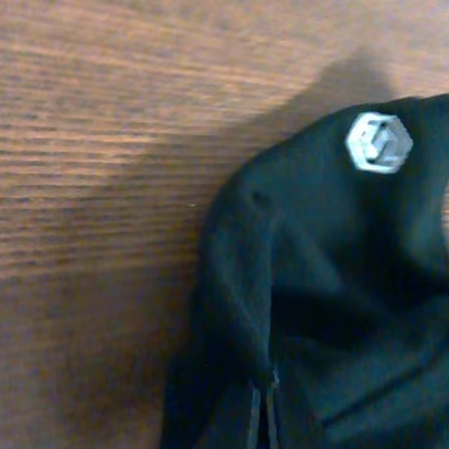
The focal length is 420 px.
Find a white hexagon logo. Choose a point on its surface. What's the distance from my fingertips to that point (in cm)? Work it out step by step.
Where the fingertips would meet: at (263, 377), depth ≈ 9.5 cm
White hexagon logo: at (378, 139), depth ≈ 13.9 cm
Ahead = object depth − fingertip depth = 13.9 − 9.5 = 4.4 cm
Right of the fingertips ≈ 3.8 cm
Down from the fingertips ≈ -6.4 cm
Straight-line distance = √(ahead² + right² + down²) = √(4.4² + 3.8² + (-6.4)²) = 8.6 cm
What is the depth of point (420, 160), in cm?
14.5
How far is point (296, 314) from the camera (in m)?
0.127
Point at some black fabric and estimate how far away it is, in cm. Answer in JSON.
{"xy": [347, 343], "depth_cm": 13.5}
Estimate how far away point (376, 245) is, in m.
0.143
